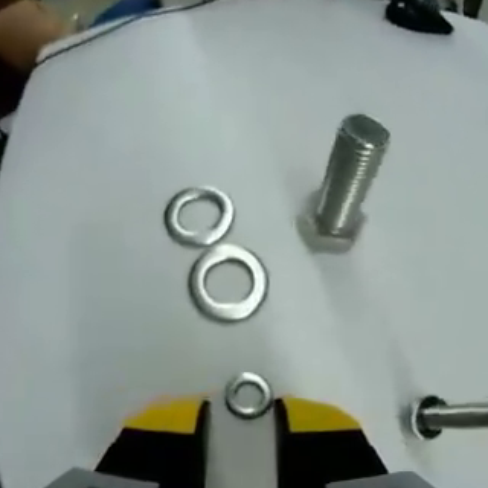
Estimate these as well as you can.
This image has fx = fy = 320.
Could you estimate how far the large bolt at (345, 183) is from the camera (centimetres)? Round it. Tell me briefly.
11 centimeters or so.

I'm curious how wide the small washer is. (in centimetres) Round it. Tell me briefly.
The small washer: about 2 centimeters.

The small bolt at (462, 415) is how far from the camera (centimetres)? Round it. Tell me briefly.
8 centimeters.

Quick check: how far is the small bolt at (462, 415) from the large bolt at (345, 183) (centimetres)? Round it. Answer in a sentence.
My estimate is 10 centimeters.

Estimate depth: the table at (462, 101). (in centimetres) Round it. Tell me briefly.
21 centimeters from the camera.

